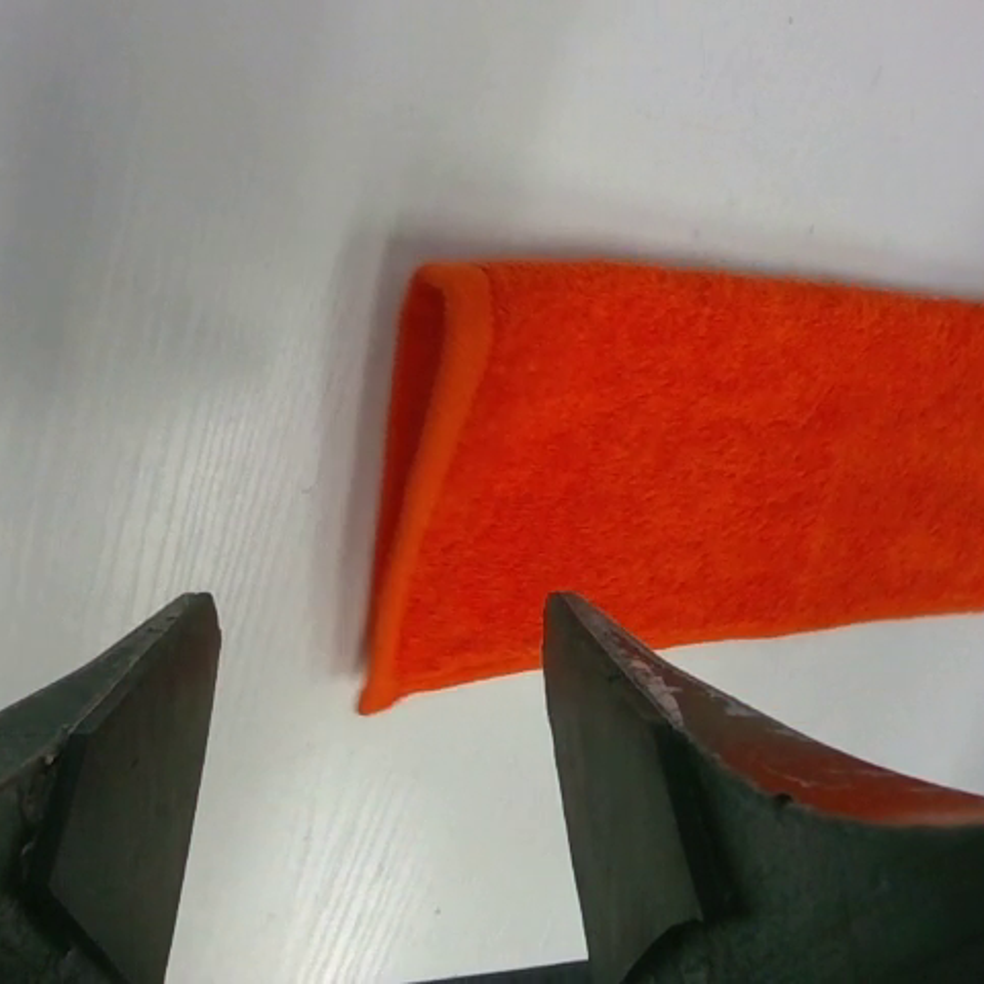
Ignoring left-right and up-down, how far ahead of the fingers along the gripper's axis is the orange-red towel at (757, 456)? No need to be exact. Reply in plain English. In the gripper's forward direction, the gap from the tips to the orange-red towel at (757, 456) measures 4in.
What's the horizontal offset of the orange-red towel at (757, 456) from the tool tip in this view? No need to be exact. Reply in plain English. The lateral shift required before the jaws line up with the orange-red towel at (757, 456) is 5in to the right.
